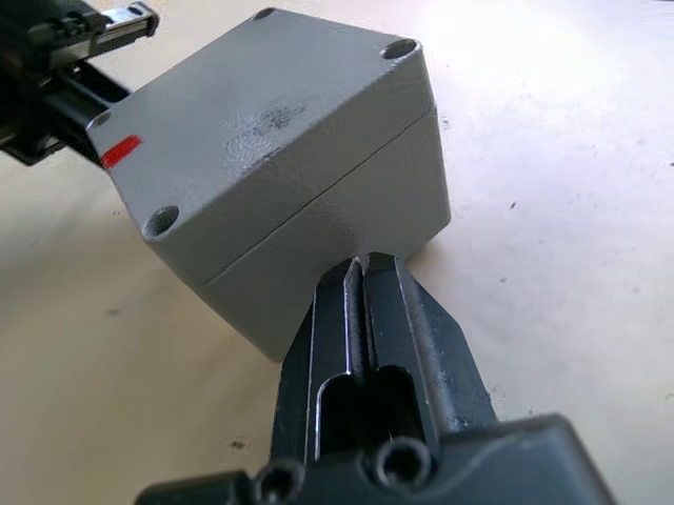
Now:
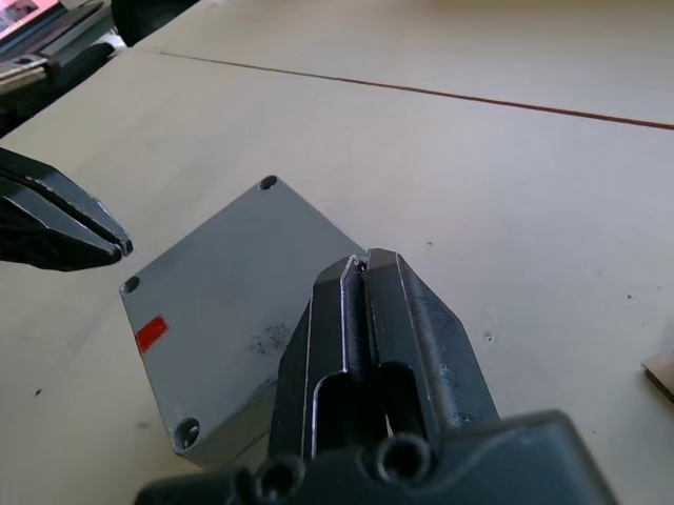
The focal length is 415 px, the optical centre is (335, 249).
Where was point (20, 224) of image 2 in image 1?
out of view
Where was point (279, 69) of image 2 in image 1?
out of view
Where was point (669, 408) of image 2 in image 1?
out of view
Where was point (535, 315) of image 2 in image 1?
[611, 177]
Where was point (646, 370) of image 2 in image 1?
out of view
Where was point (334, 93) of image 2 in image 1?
out of view
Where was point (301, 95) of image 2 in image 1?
out of view
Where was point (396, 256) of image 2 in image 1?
on the gripper
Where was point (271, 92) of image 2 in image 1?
out of view
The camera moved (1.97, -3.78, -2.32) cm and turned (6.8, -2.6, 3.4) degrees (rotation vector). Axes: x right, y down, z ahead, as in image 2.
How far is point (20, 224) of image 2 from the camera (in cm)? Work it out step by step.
Match in image 1: out of view, so can't triangulate
Depth ≈ 12.5 cm
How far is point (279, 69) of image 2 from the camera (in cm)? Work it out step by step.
Match in image 1: out of view, so can't triangulate
Depth ≈ 37.3 cm
